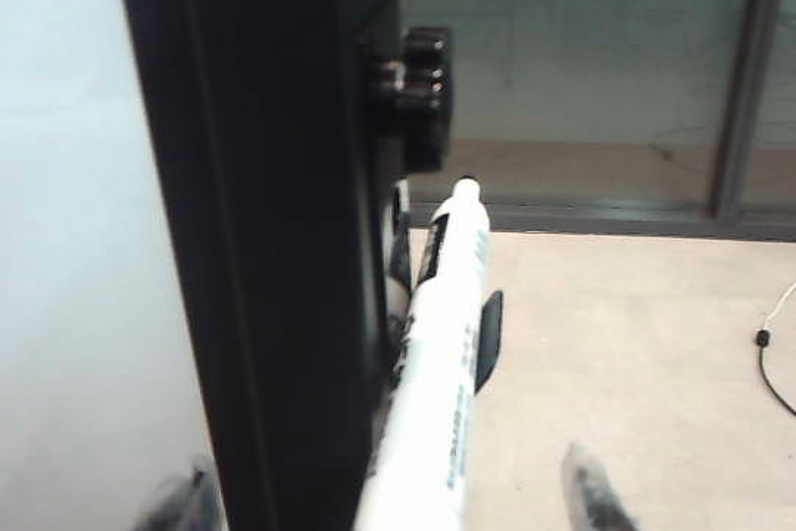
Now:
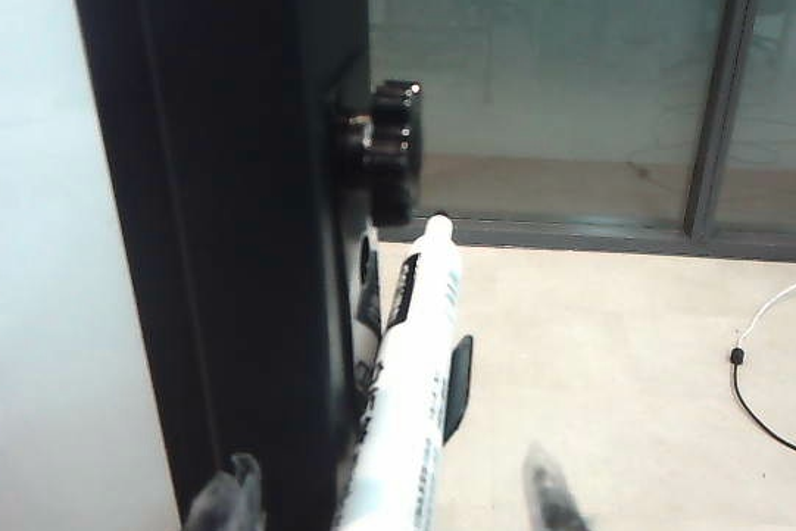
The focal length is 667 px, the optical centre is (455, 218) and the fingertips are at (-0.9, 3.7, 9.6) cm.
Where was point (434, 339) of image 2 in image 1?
[464, 292]
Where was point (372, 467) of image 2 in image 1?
[407, 411]
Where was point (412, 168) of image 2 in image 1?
[444, 112]
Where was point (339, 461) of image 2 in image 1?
[373, 409]
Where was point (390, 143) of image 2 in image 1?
[422, 85]
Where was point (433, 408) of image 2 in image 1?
[465, 357]
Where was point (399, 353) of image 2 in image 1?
[430, 306]
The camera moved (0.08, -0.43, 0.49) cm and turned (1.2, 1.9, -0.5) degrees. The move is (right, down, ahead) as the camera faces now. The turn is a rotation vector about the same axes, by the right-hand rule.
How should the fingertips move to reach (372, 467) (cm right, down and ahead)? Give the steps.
Same point in image 1: (407, 411)
Lens distortion: small
Without the rotation = (407, 411) rotated by (-1.2, -1.9, 0.5) degrees = (383, 426)
Disparity in y = 426 - 467 = -41 px
Pixels from centre = 426 - 218 = 208 px
Depth = (focal length * move down - pixels from centre * move ahead) / disparity = (667 * (-0.43) - 208 * 0.49) / (-41) = (-286.81 - 101.92) / (-41) = -388.73 / (-41) = 9.5 cm
Right of the camera = (x - centre x) * depth / focal length = (372 - 455) * 9.5 / 667 = -1.2 cm
Down from the camera = (y - centre y) * depth / focal length = (467 - 218) * 9.5 / 667 = 3.5 cm
From the fingertips = (right, down, depth) - fingertips = (-1.2, 3.5, 9.5) - (-0.9, 3.7, 9.6) = (-0.3, -0.2, -0.1) cm
Between the fingers? yes
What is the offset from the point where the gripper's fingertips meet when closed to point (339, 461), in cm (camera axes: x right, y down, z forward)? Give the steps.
Same point in image 1: (373, 409)
Lens distortion: small
Without the rotation = (373, 409) rotated by (-1.2, -1.9, 0.5) degrees = (348, 424)
Disparity in y = 424 - 461 = -37 px
Pixels from centre = 424 - 218 = 206 px
Depth = (focal length * move down - pixels from centre * move ahead) / disparity = (667 * (-0.43) - 206 * 0.49) / (-37) = (-286.81 - 100.94) / (-37) = -387.75 / (-37) = 10.5 cm
Right of the camera = (x - centre x) * depth / focal length = (339 - 455) * 10.5 / 667 = -1.8 cm
Down from the camera = (y - centre y) * depth / focal length = (461 - 218) * 10.5 / 667 = 3.8 cm
From the fingertips = (right, down, depth) - fingertips = (-1.8, 3.8, 10.5) - (-0.9, 3.7, 9.6) = (-0.9, 0.1, 0.9) cm
Between the fingers? maybe
